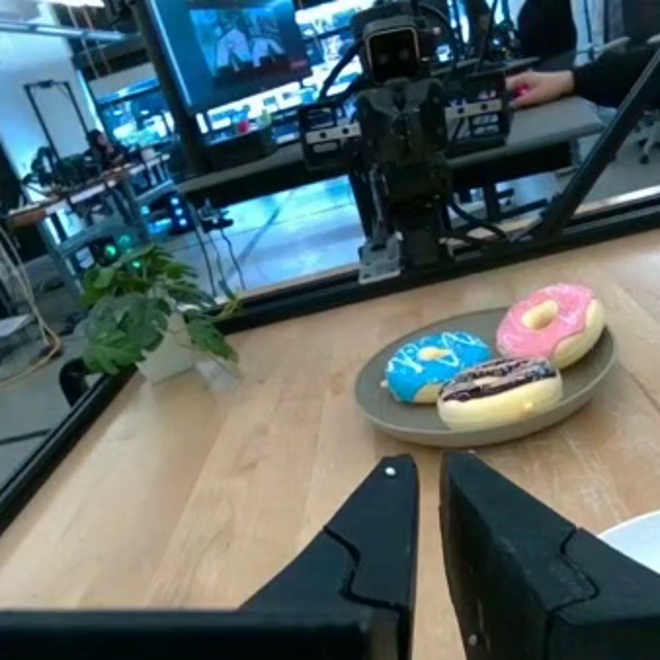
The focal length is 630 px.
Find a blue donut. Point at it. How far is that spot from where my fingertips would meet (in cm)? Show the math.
Where the fingertips would meet: at (421, 468), depth ≈ 11.0 cm
Blue donut: at (446, 352), depth ≈ 47.5 cm
Ahead = object depth - fingertip depth = 47.5 - 11.0 = 36.5 cm
Right of the fingertips ≈ 5.2 cm
Down from the fingertips ≈ -2.3 cm
Distance = sqrt(ahead^2 + right^2 + down^2) = sqrt(36.5^2 + 5.2^2 + (-2.3)^2) = 36.9 cm
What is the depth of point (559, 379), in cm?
40.2
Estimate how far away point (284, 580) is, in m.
0.063
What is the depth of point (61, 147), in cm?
425.5
